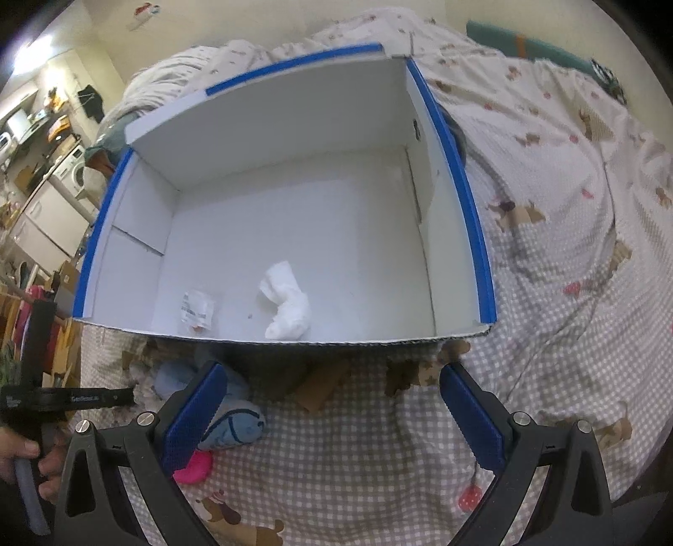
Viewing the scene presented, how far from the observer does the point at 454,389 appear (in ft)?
0.298

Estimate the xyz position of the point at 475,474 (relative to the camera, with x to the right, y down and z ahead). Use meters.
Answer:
(0.093, 0.122, 0.120)

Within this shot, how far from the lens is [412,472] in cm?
12.9

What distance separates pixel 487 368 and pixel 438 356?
43 millimetres

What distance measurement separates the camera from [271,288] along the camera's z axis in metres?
0.229

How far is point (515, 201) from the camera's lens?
234 mm

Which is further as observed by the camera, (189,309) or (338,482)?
(189,309)

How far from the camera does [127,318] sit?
0.758 ft

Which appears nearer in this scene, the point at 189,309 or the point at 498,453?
the point at 498,453

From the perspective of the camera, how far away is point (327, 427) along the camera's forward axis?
0.176 meters

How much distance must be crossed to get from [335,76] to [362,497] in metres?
0.335

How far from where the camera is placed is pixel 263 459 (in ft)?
0.536

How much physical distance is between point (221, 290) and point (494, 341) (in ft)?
0.869

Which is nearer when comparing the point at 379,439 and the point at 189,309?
the point at 379,439

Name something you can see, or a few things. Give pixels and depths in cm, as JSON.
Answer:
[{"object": "box", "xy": [480, 235], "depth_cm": 10.6}, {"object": "bedspread", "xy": [547, 210], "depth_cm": 21.8}, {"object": "blue plush", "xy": [229, 414], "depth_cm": 16.0}, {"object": "white sock", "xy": [288, 305], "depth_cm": 21.8}, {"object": "small packet", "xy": [197, 313], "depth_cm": 24.6}]

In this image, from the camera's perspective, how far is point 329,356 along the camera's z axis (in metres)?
0.210

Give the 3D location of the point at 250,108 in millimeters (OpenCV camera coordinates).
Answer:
(-85, -187, 205)

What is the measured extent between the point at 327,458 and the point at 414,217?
223mm
